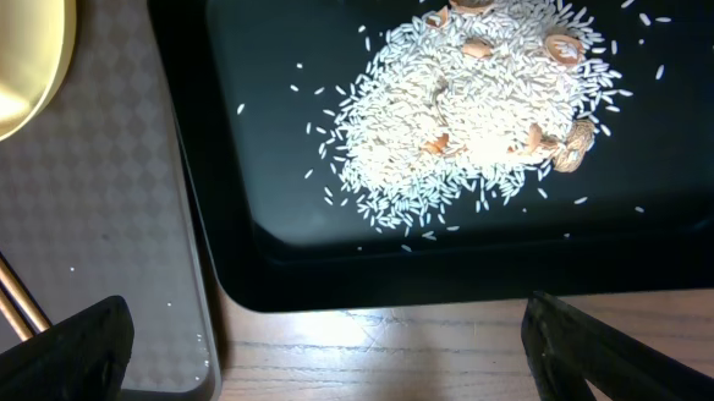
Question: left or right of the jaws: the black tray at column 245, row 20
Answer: Left.

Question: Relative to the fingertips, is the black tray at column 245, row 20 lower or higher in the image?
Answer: Higher.

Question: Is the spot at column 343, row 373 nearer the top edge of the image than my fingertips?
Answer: No.

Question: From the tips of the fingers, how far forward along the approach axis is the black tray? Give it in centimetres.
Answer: 16.1 cm.

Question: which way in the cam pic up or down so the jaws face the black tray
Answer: Up.

